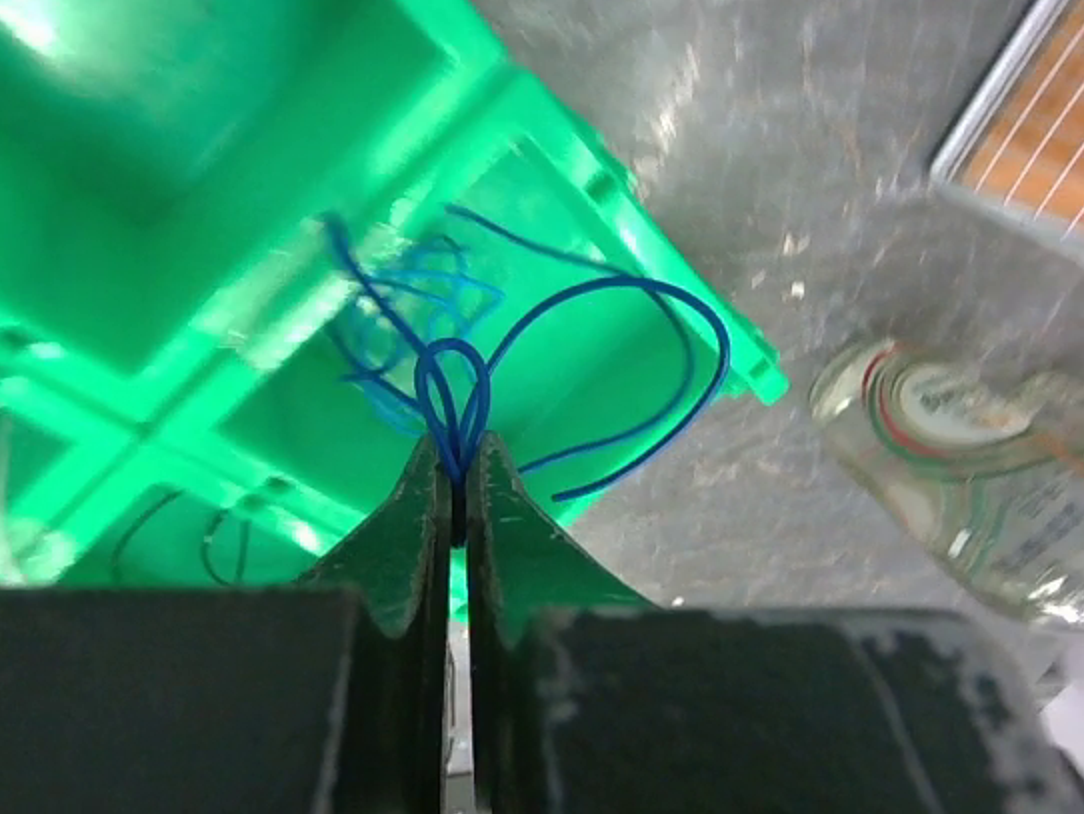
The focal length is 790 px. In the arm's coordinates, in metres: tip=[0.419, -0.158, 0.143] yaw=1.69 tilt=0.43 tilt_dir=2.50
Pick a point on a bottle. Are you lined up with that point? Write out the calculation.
Bottle: pixel (987, 475)
Where the gripper would land: (344, 214)
Error right in the image ≈ 0.217 m
Error up in the image ≈ -0.099 m
Image right, in the arm's axes = (cos(yaw), sin(yaw)) = (cos(1.69), sin(1.69)) = (-0.119, 0.993)
Image up, in the arm's axes = (-sin(yaw), cos(yaw)) = (-0.993, -0.119)
Move = error right · image right + error up · image up = 0.217 · (-0.119, 0.993) + (-0.099) · (-0.993, -0.119) = (0.072, 0.227) m
New position = tip + move = (0.419, -0.158) + (0.072, 0.227) = (0.491, 0.069) m
Length of the move = √(0.072² + 0.227²) = 0.238 m
Lined up (within 0.02 m)? 0.238 ≥ 0.02, so no
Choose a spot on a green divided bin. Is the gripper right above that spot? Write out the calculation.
Green divided bin: pixel (103, 79)
Where the gripper would land: (344, 214)
Error right in the image ≈ -0.062 m
Error up in the image ≈ 0.048 m
Image right, in the arm's axes = (cos(yaw), sin(yaw)) = (cos(1.69), sin(1.69)) = (-0.119, 0.993)
Image up, in the arm's axes = (-sin(yaw), cos(yaw)) = (-0.993, -0.119)
Move = error right · image right + error up · image up = -0.062 · (-0.119, 0.993) + 0.048 · (-0.993, -0.119) = (-0.040, -0.067) m
New position = tip + move = (0.419, -0.158) + (-0.040, -0.067) = (0.379, -0.225) m
Length of the move = √((-0.040)² + (-0.067)²) = 0.078 m
Lined up (within 0.02 m)? 0.078 ≥ 0.02, so no
